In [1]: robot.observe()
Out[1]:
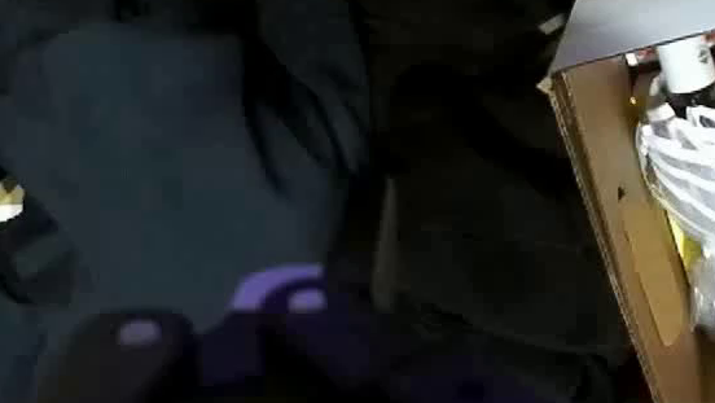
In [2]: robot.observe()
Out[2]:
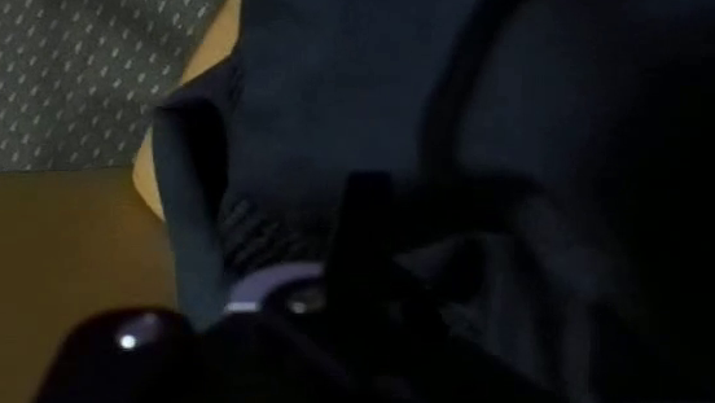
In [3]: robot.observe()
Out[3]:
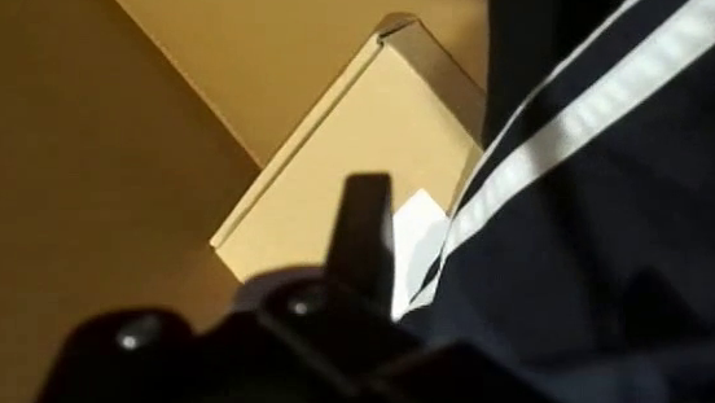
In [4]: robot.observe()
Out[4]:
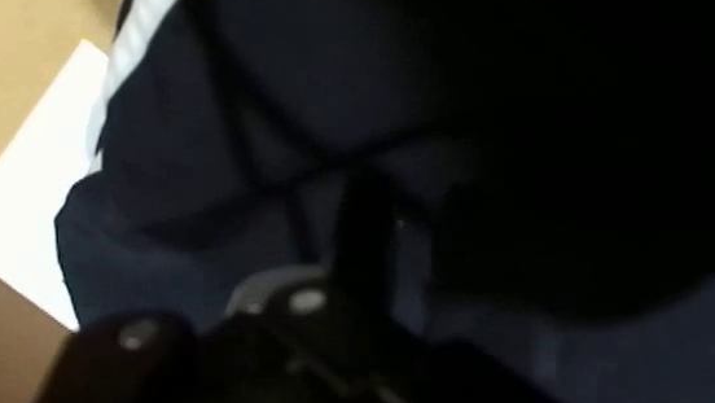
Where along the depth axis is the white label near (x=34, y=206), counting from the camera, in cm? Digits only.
36.6
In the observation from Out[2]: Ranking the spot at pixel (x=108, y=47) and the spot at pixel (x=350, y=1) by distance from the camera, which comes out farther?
spot at pixel (x=108, y=47)
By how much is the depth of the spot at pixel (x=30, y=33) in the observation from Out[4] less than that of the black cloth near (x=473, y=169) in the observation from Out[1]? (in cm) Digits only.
25.9
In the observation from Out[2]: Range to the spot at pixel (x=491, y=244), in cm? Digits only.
24.2
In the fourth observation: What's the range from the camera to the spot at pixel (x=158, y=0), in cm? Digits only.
19.8
